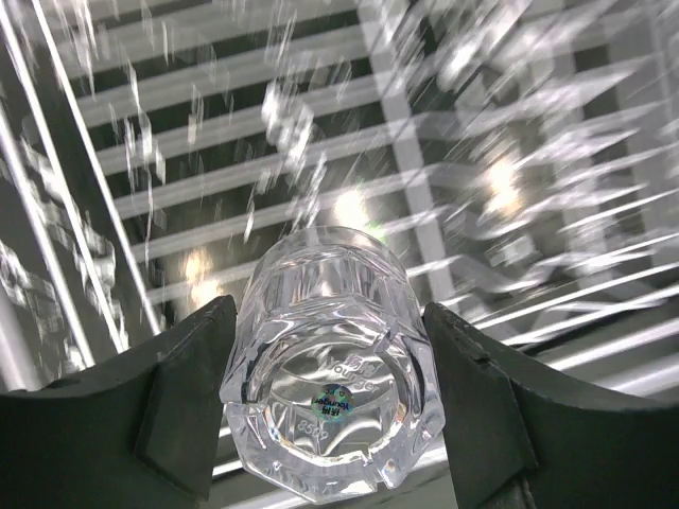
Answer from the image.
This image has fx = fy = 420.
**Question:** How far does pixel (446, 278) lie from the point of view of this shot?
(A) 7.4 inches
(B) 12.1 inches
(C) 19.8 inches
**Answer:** B

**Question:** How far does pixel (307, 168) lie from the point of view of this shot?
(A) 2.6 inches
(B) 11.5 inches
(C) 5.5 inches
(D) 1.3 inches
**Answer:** B

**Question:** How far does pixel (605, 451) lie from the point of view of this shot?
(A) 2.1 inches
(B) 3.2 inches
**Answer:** A

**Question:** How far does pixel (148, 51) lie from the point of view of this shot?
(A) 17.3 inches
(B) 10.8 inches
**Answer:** B

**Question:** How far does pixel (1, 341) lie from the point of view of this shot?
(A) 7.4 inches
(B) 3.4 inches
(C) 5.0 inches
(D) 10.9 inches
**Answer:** D

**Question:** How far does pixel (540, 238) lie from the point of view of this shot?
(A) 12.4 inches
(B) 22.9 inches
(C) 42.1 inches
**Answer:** A

